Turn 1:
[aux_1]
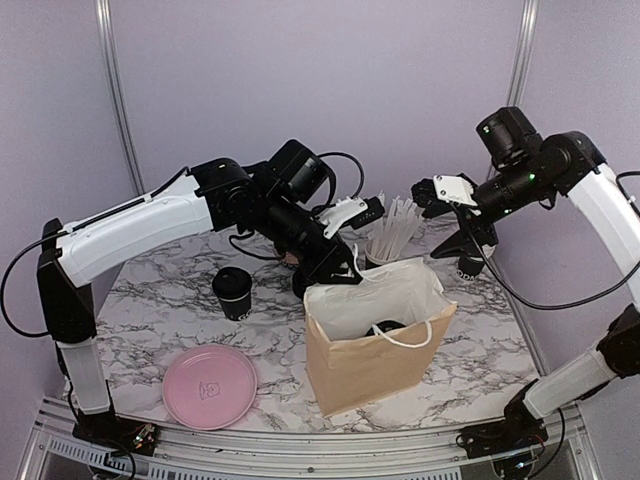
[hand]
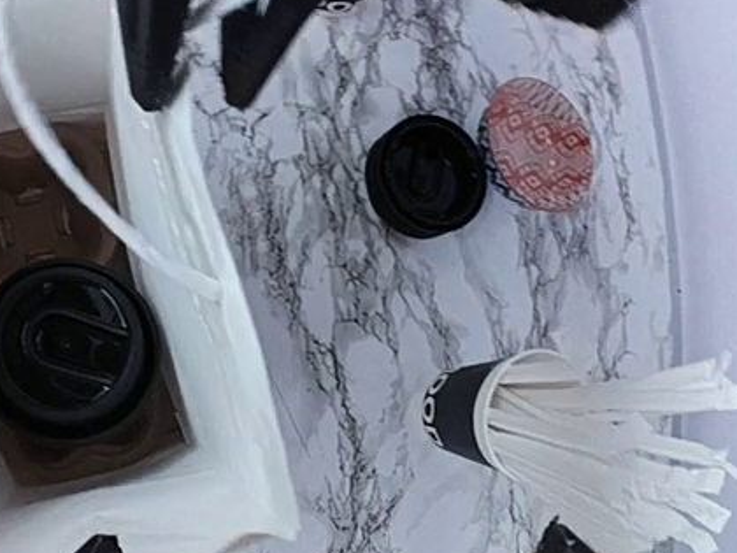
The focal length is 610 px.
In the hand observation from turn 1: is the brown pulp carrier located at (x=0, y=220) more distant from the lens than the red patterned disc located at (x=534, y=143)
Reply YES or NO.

NO

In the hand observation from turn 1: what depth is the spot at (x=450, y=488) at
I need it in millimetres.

Roughly 463 millimeters.

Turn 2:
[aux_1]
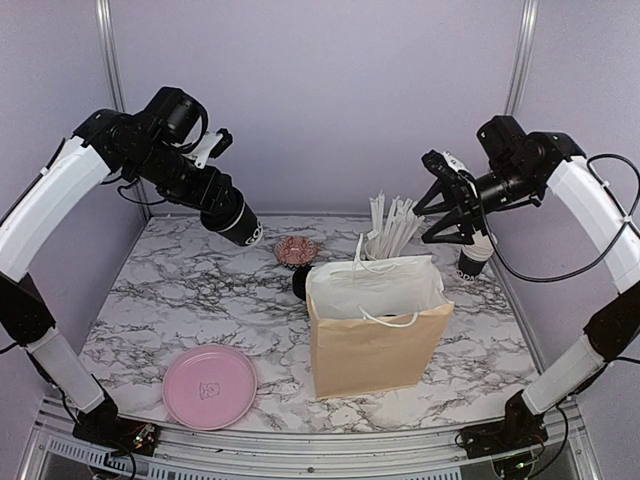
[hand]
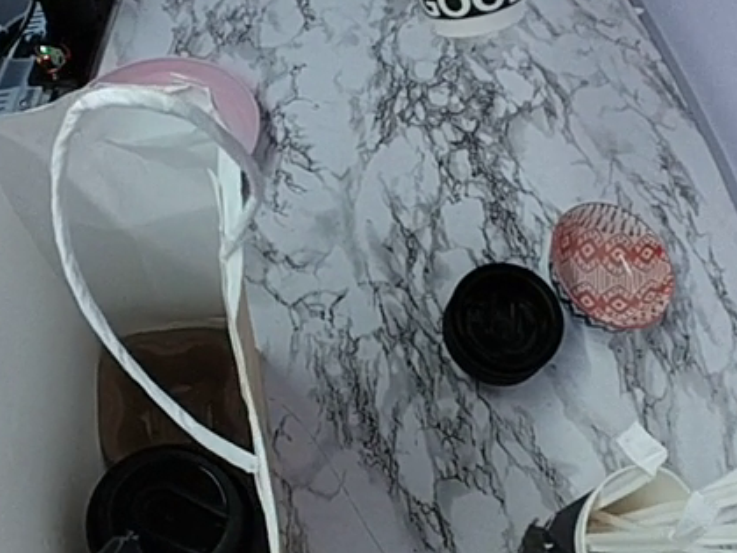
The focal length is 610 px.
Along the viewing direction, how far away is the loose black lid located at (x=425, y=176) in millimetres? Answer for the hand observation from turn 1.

Somewhere near 456 millimeters.

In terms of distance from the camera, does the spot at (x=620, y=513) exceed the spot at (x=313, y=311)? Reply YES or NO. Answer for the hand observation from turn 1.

NO

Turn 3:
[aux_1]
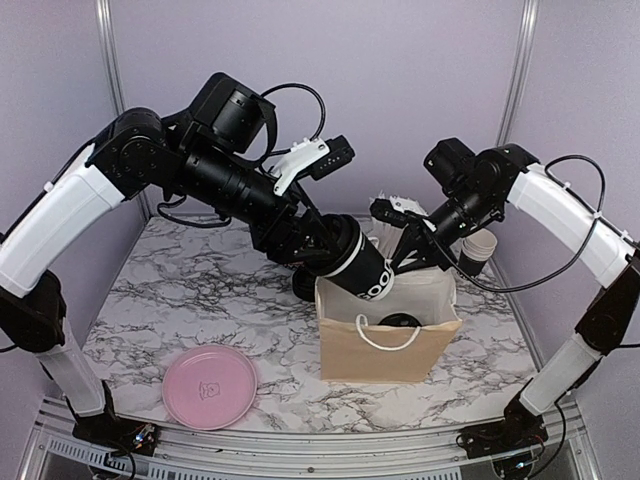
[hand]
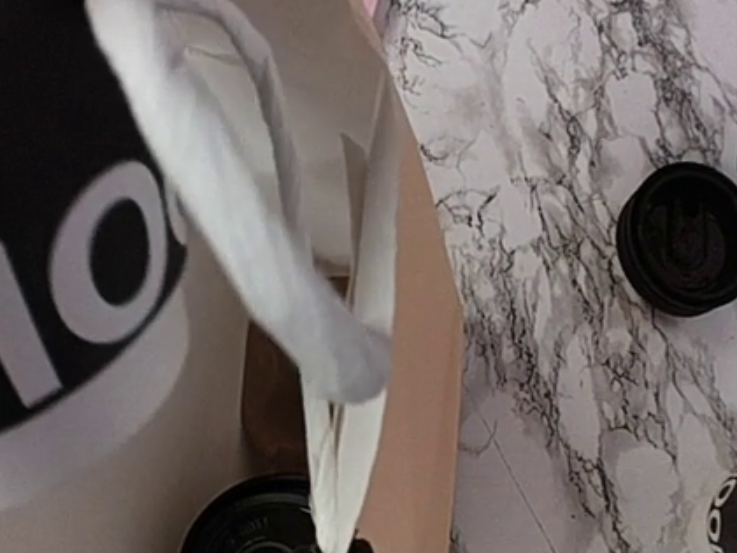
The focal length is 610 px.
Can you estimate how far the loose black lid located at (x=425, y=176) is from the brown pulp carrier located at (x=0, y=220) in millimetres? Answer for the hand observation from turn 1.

That's roughly 305 millimeters.

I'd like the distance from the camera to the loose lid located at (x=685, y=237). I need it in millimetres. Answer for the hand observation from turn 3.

Roughly 340 millimeters.

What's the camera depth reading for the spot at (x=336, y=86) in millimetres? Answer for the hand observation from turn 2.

That's 604 millimeters.

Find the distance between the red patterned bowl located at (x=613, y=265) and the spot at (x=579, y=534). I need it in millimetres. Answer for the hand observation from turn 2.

My estimate is 274 millimeters.

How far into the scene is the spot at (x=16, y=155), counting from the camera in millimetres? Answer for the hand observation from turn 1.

Looks like 326 millimeters.

